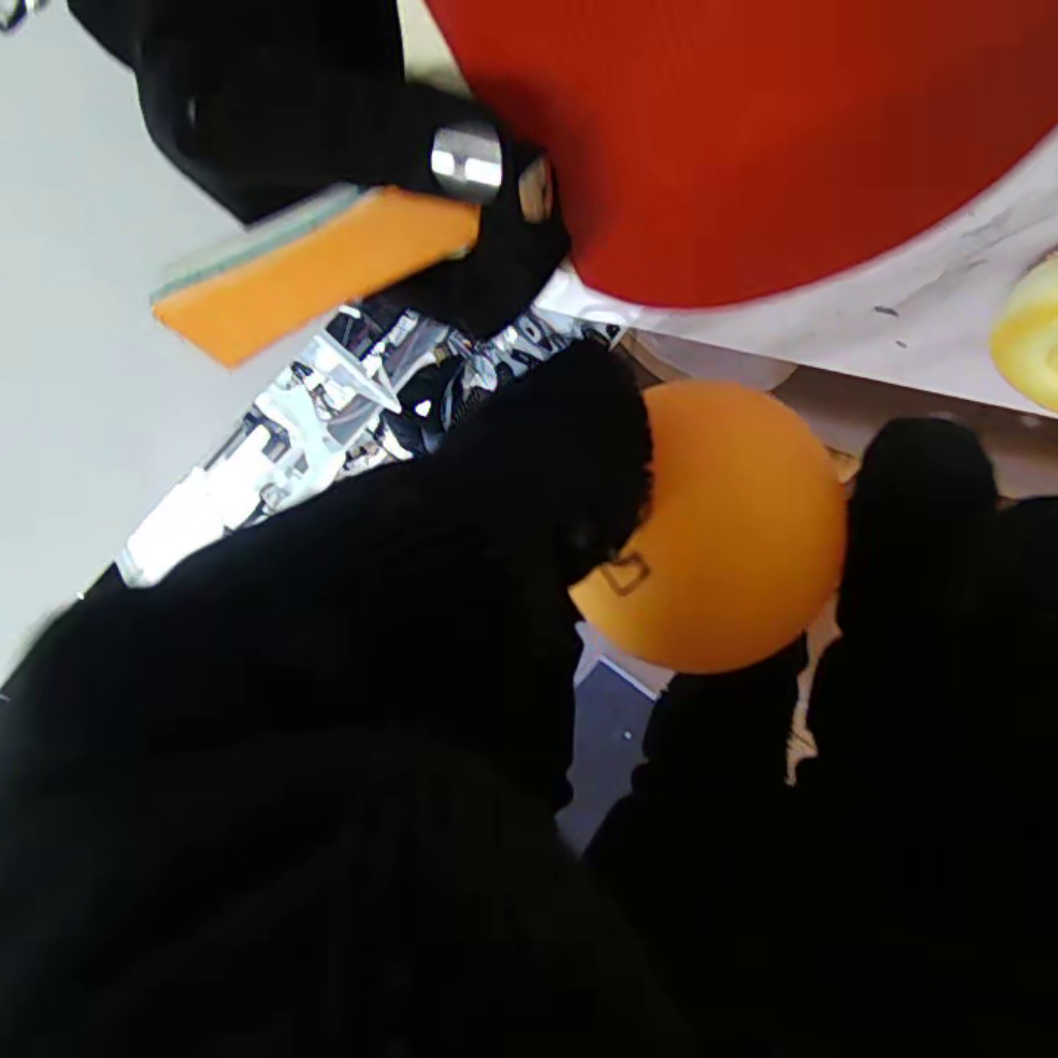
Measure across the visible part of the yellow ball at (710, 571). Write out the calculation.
Actual size ≈ 4.1 cm
Edge pixels: (675, 669), (774, 400)
Size in the image = √((774 − 675)² + (669 − 400)²) = 287 px
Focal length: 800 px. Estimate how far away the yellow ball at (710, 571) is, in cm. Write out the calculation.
Depth = focal length × actual size / size in the image = 800 × 4.1 / 287 = 11.4 cm
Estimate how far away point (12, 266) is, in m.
0.79
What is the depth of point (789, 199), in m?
0.20
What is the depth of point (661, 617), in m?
0.11
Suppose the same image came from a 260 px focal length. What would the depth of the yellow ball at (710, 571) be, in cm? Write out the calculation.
Depth = focal length × actual size / size in the image = 260 × 4.1 / 287 = 3.7 cm
